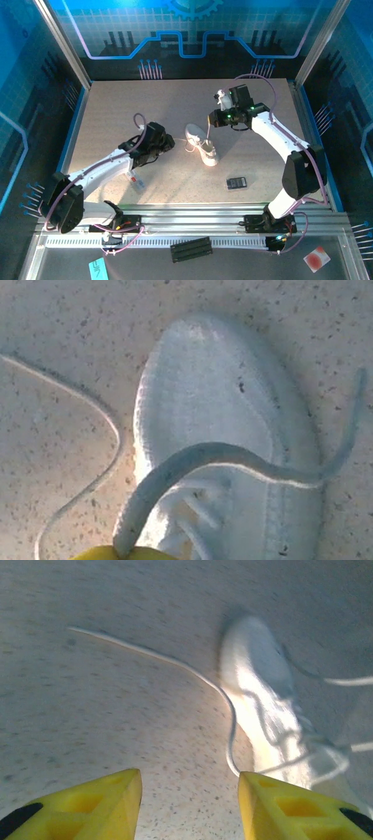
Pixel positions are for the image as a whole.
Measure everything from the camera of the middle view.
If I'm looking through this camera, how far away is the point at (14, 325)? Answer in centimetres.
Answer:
34.2
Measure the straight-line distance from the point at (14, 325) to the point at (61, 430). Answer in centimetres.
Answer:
9.3
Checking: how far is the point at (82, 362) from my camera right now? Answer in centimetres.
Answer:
31.5
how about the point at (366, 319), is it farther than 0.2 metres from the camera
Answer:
Yep
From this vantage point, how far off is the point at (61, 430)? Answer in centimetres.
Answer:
31.3
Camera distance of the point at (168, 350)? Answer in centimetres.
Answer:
25.8
